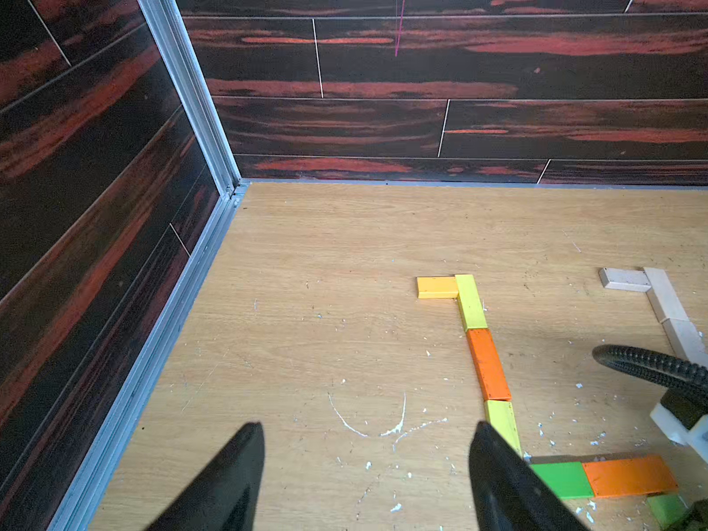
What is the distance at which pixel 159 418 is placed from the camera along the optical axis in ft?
1.20

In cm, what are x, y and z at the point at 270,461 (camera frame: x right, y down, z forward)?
(-9.3, 20.4, 33.0)

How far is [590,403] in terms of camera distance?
352 millimetres

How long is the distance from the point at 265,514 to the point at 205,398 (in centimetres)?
14.6

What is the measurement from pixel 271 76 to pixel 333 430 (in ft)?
1.66

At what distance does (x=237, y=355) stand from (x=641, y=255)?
25.79 inches

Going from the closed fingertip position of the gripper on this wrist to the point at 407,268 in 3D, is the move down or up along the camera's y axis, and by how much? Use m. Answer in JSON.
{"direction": "up", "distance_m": 0.046}

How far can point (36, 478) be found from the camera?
12.82 inches

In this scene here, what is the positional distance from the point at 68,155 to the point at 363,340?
0.40m

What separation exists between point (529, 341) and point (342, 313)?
0.858 ft

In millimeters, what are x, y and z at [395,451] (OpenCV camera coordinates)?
(47, 195, 331)

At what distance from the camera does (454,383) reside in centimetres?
37.3

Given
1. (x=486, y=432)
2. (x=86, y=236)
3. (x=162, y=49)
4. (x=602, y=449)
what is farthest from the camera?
(x=162, y=49)

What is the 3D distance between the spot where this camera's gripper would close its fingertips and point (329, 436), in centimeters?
28.3

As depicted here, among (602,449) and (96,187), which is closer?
(602,449)

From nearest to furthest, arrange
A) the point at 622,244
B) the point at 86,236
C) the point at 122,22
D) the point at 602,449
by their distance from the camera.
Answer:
the point at 602,449
the point at 86,236
the point at 122,22
the point at 622,244

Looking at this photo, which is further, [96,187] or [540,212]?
[540,212]

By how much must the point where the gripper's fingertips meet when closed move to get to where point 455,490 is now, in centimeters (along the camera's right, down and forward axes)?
(10.5, 17.0, 21.3)

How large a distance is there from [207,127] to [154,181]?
150 mm

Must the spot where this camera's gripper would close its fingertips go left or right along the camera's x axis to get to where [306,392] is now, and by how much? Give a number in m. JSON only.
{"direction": "left", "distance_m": 0.061}

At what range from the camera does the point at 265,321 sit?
1.435 ft

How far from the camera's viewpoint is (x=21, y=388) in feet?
1.02

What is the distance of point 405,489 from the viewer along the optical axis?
12.19 inches

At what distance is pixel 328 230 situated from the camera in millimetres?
549

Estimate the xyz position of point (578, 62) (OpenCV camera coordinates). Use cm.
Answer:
(34.2, -29.0, 45.0)

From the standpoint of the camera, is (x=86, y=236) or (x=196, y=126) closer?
(x=86, y=236)

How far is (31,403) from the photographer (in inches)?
12.57
